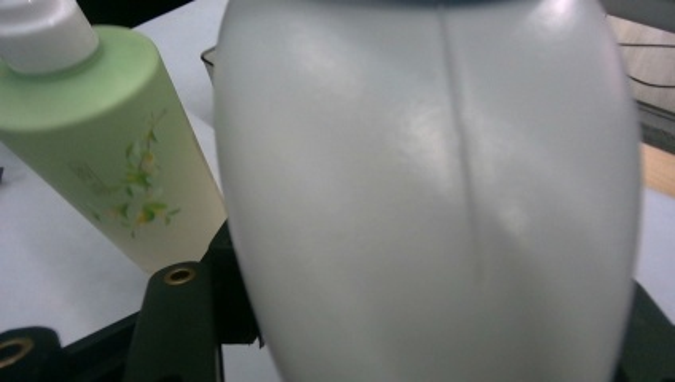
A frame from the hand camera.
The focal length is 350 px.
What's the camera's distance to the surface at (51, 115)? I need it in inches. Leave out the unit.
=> 5.4
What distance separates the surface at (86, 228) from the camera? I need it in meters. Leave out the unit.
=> 0.317
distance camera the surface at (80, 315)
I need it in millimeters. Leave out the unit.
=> 269
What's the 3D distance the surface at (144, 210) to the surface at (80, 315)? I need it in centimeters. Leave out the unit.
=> 15.3
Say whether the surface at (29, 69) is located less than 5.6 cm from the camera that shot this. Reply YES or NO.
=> NO
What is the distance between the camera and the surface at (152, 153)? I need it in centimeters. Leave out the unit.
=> 16.9
